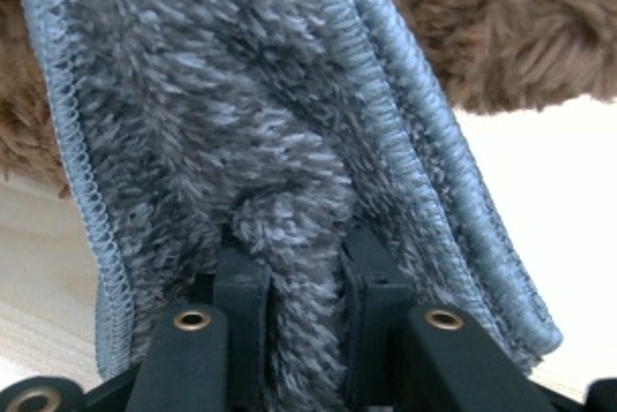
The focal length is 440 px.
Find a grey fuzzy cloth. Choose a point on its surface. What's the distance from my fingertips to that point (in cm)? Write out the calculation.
Where the fingertips would meet: at (287, 255), depth ~ 11.2 cm
Grey fuzzy cloth: at (252, 114), depth ~ 8.2 cm
Forward = object depth - fingertip depth = 8.2 - 11.2 = -3.0 cm
Right of the fingertips ~ -0.9 cm
Down from the fingertips ~ -2.8 cm
Straight-line distance = sqrt(forward**2 + right**2 + down**2) = sqrt((-3.0)**2 + (-0.9)**2 + (-2.8)**2) = 4.2 cm
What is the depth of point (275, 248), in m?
0.082
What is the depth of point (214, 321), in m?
0.070
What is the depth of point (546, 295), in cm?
18.1
